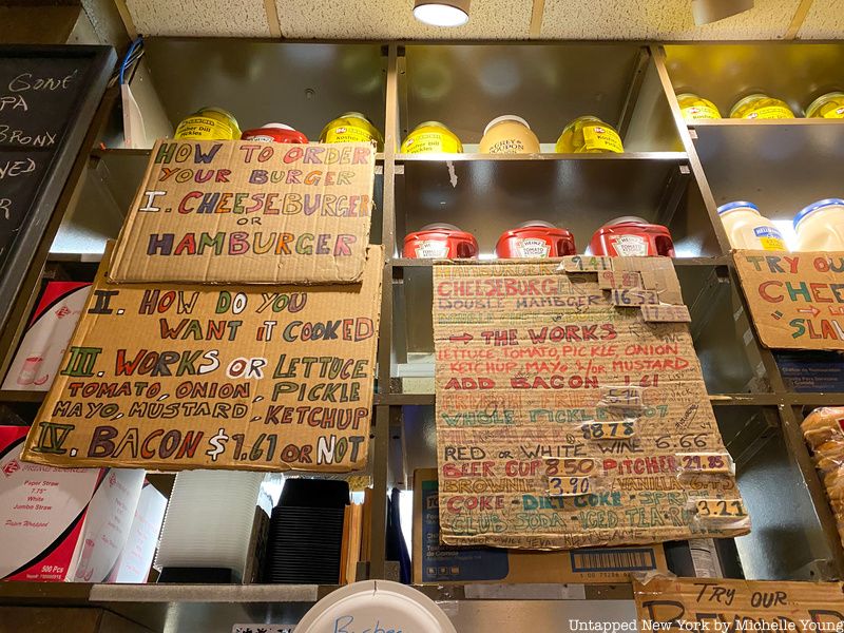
The jar with yellow lid seen at [589, 137] is how far from the hellmann's jar seen at [749, 227] in meters? Leave out the unit.
0.40
please estimate depth for the heinz ketchup container seen at [632, 238]
Use meters. Leave out the unit.
1.99
